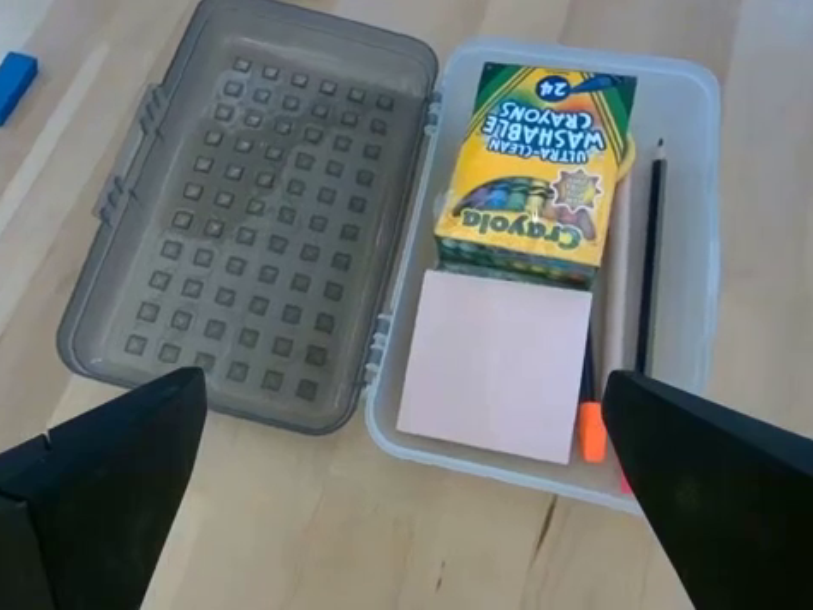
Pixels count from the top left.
### Determine whether the green-and-yellow crayon box is narrower than 30 millimeters.
Nope.

### Could you tell me how long the green-and-yellow crayon box is in the real world (mm)?
101 millimeters, roughly.

### Estimate the distance between the camera and the thin pencil at <649, 276>. I need it in mm.
Maybe 268 millimeters.

### What is the depth value of the green-and-yellow crayon box (mm)?
I'd estimate 252 millimeters.

